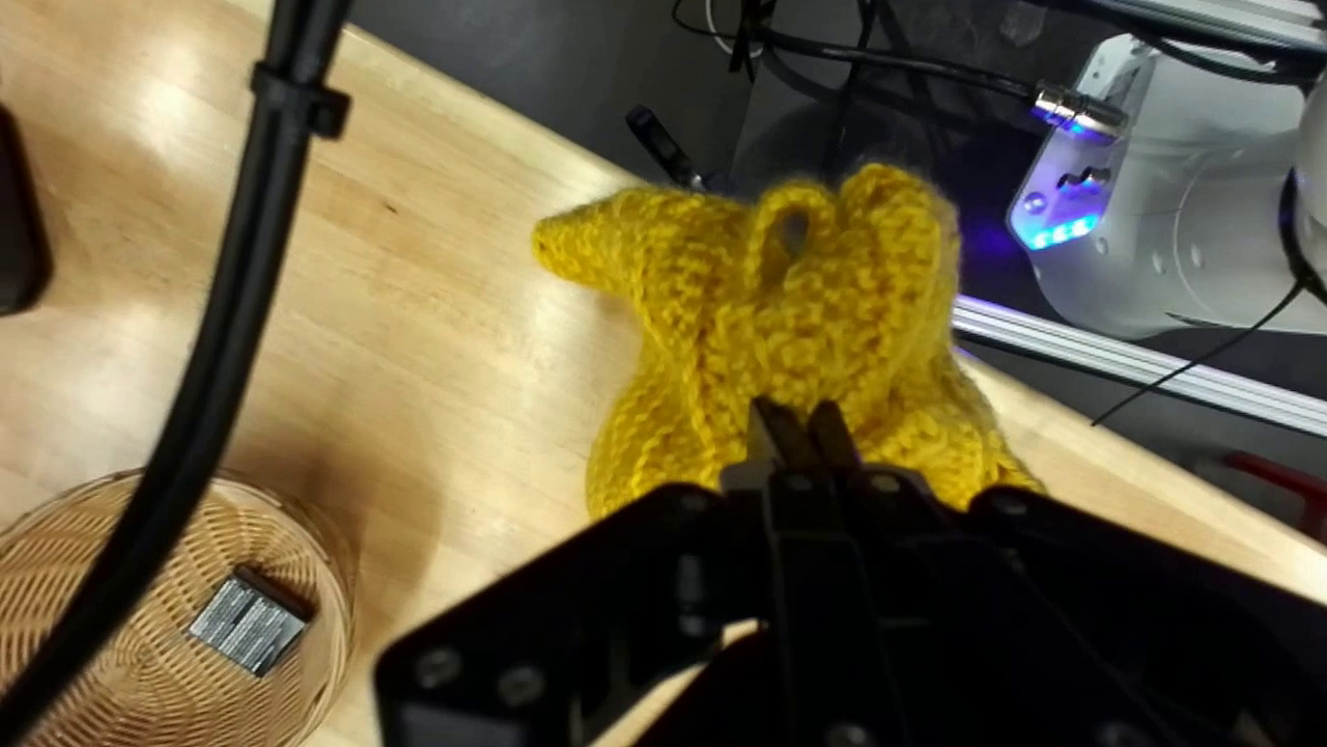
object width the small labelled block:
5 centimetres.
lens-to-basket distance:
34 centimetres.
